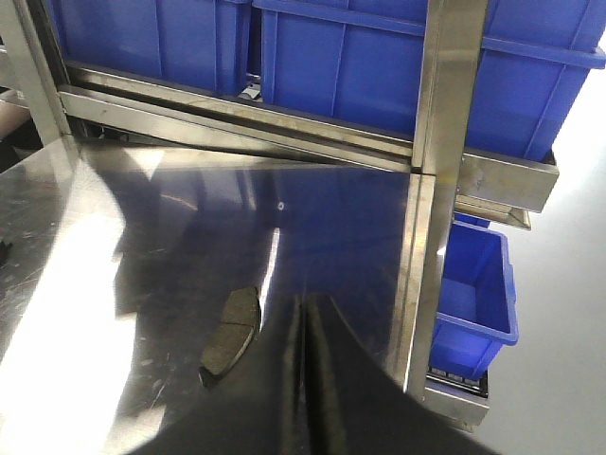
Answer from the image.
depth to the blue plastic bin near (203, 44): 29.2 in
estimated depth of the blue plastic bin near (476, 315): 47.4 in
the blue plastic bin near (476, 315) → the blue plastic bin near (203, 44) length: 36.5 in
